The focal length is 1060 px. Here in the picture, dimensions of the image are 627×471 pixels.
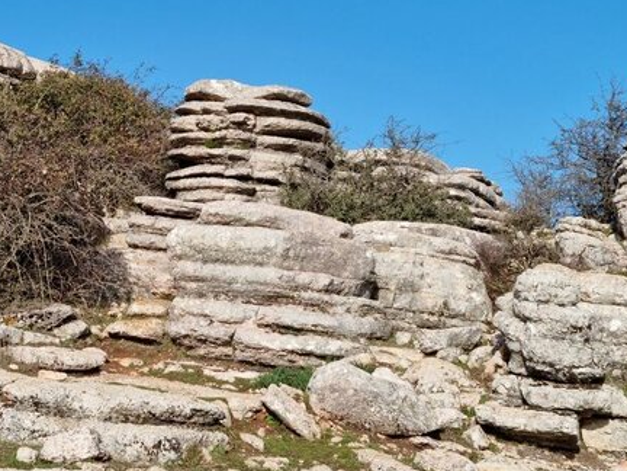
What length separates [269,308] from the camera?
10.1 m

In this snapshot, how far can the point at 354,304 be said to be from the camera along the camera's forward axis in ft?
34.0

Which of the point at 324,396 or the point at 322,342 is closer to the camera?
the point at 324,396

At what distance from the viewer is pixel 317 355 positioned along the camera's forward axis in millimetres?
9599

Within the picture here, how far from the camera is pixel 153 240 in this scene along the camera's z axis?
37.8ft

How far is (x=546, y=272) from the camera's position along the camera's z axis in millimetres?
9517

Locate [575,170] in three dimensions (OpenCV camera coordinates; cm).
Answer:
(429, -113, 1879)

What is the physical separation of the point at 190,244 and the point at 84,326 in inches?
51.6

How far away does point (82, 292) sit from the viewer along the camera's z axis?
10655mm

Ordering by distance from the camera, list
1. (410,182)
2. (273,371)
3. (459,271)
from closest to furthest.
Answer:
(273,371) → (459,271) → (410,182)

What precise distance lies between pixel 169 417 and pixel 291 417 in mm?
912

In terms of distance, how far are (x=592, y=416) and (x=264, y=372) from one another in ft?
8.41

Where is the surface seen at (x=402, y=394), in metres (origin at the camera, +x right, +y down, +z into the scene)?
(0.61, 1.14, 8.16)

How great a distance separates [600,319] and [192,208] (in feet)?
15.8

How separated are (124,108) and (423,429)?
855 centimetres

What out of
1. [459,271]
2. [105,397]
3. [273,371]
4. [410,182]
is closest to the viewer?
[105,397]

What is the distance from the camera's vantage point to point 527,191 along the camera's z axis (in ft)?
58.7

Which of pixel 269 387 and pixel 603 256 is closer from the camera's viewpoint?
pixel 269 387

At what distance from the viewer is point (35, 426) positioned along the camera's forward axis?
699 centimetres

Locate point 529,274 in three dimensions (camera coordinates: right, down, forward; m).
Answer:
(1.76, 0.30, 9.47)

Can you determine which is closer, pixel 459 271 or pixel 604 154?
pixel 459 271

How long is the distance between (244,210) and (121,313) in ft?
5.24

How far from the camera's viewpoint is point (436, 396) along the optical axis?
8773 mm
